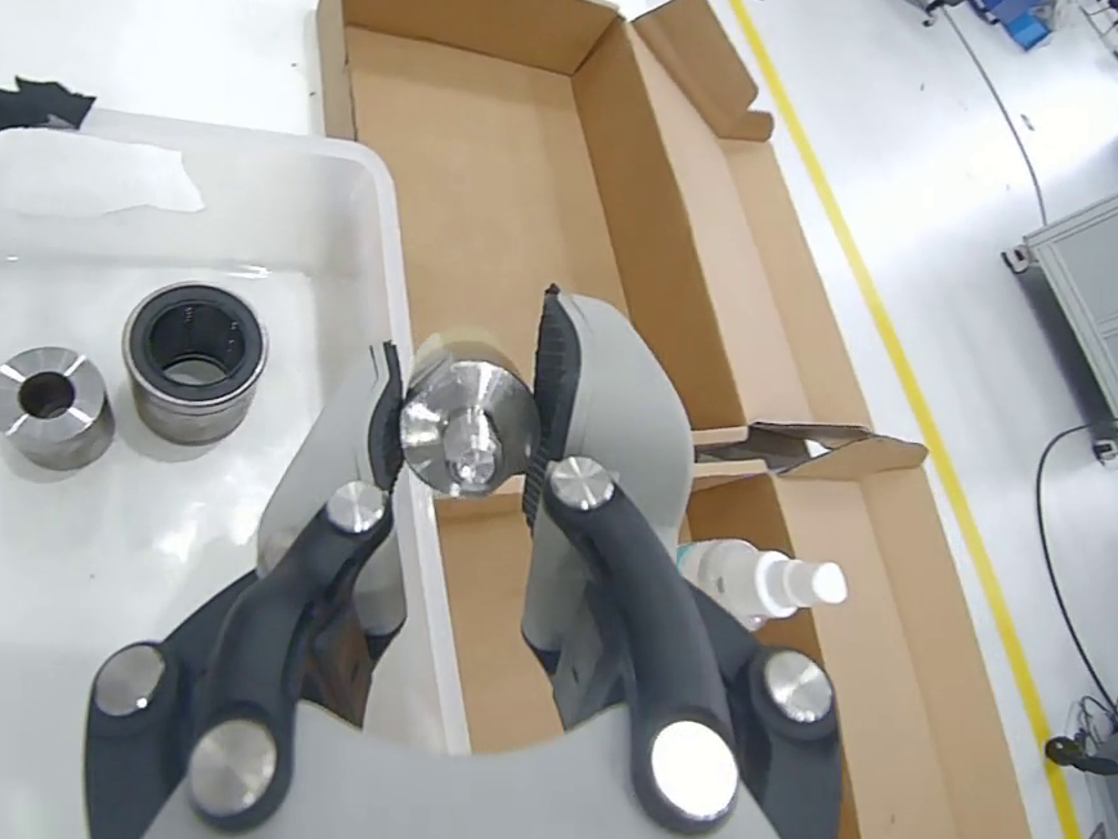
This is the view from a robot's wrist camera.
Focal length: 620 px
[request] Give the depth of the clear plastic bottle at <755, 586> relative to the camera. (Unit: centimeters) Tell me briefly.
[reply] The camera sees the clear plastic bottle at <755, 586> at a depth of 25.4 cm.
